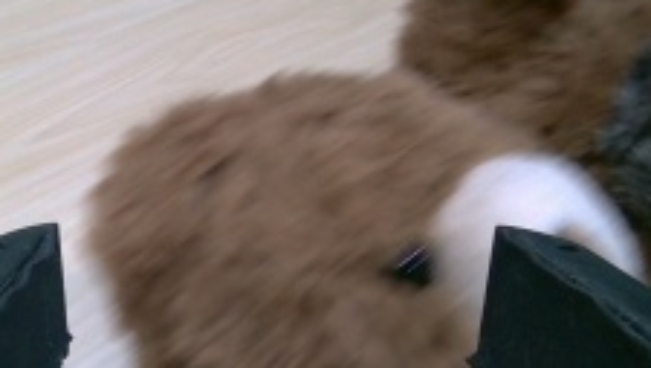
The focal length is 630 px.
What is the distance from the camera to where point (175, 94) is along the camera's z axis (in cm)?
30.9

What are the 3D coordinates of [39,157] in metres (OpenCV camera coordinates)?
(-0.128, -0.012, 0.267)

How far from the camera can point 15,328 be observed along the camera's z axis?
0.074 meters

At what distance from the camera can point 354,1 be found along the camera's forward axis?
0.390 metres

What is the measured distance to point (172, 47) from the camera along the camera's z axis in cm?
33.4

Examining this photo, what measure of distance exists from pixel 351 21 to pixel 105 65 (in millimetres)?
143

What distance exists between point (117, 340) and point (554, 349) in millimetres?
171

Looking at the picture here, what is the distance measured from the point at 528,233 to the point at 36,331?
0.073m

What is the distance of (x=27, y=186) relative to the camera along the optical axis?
25.5 centimetres

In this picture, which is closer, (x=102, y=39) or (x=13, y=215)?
(x=13, y=215)

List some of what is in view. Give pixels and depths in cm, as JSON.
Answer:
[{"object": "teddy bear", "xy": [287, 323], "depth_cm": 14.0}]

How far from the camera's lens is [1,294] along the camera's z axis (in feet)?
0.238

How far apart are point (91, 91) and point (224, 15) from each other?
0.095 meters

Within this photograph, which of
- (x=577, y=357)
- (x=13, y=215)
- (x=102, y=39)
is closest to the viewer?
(x=577, y=357)

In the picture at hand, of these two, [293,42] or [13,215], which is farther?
[293,42]

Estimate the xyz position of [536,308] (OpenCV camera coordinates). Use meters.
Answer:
(0.028, 0.017, 0.091)

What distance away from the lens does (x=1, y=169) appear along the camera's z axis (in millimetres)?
258

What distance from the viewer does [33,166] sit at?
263 millimetres
